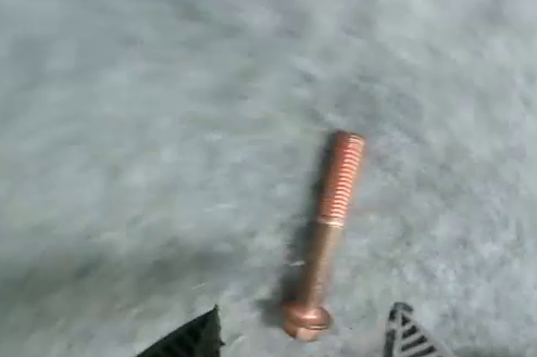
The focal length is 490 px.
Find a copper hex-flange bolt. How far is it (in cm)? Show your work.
Location: (307, 317)
Edges: (302, 340), (343, 131)
Span in the image = sqrt((343 - 302)**2 + (340 - 131)**2) = 213 px
Real span ~ 7.6 cm
Depth = focal length * real span / span in the image = 490 * 7.6 / 213 = 17.5 cm
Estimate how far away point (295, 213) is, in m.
0.165
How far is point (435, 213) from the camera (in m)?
0.166
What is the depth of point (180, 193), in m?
0.162
